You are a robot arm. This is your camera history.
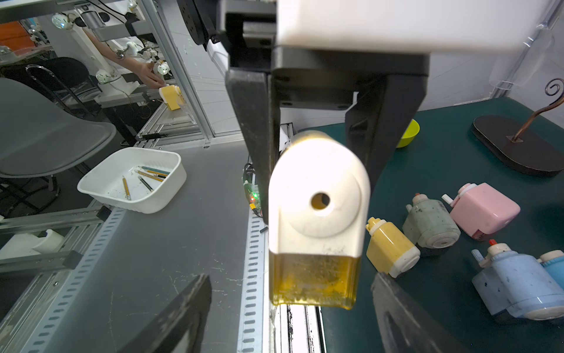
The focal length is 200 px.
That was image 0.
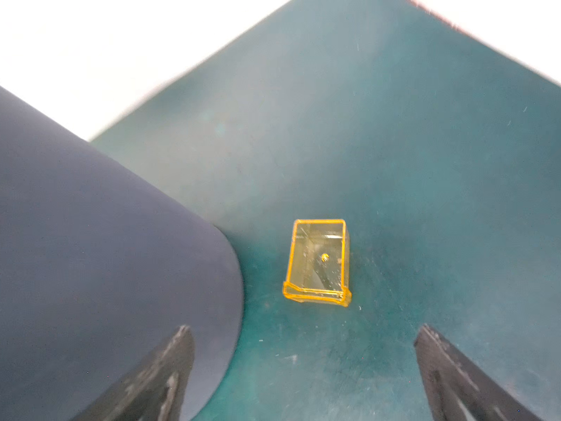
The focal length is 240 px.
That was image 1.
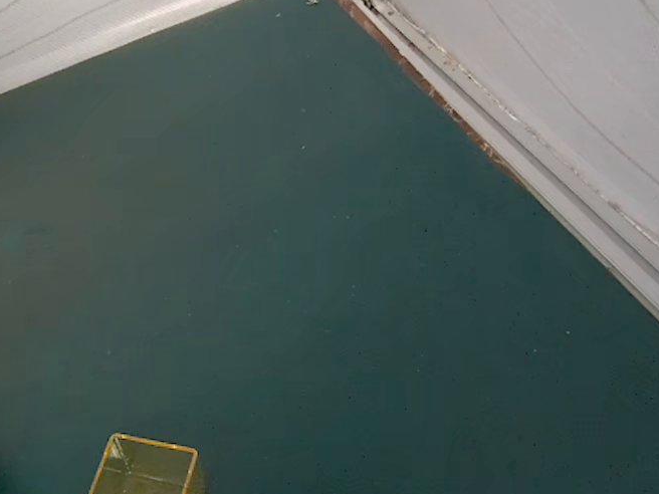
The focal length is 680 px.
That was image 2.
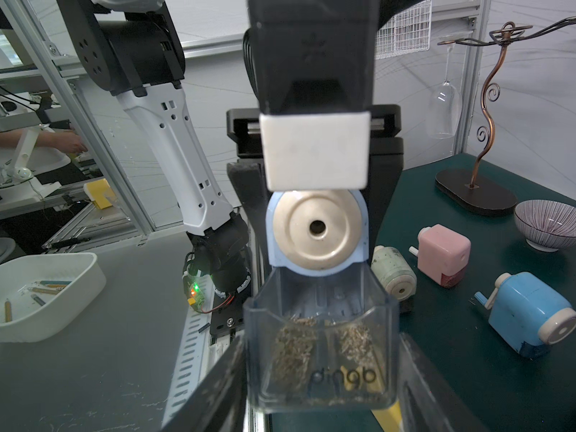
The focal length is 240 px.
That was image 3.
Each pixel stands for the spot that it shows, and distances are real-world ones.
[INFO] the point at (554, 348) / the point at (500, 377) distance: 92 mm
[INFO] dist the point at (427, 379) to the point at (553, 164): 749 mm
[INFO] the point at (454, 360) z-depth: 303 mm
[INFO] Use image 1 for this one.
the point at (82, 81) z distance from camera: 398 mm
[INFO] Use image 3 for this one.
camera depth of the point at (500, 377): 276 mm
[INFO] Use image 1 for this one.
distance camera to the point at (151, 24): 369 mm
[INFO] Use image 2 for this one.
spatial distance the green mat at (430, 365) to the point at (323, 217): 112 mm
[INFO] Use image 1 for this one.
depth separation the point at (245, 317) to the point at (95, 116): 216 mm
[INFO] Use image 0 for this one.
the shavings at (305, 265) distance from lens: 97 mm
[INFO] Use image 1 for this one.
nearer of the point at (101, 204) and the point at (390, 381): the point at (101, 204)
